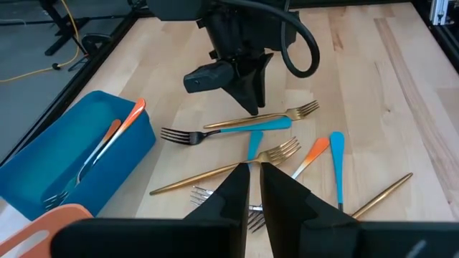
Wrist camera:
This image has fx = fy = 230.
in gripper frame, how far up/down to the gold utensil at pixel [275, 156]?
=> Down 90mm.
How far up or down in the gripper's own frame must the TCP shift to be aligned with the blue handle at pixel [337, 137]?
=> Down 67mm.
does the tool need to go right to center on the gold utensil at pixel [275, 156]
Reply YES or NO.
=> YES.
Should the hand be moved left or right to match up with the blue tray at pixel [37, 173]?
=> Left.
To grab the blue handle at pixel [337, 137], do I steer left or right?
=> Right.
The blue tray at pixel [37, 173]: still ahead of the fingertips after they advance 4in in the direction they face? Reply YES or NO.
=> YES.
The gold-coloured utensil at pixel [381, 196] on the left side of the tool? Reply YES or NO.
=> NO.
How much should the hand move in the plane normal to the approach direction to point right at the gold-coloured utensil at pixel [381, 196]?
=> Right 169mm, down 112mm.
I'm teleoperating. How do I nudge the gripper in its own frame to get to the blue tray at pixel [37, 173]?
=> Left 295mm, down 117mm, forward 197mm.
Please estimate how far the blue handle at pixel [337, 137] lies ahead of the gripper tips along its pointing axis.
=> 217mm.
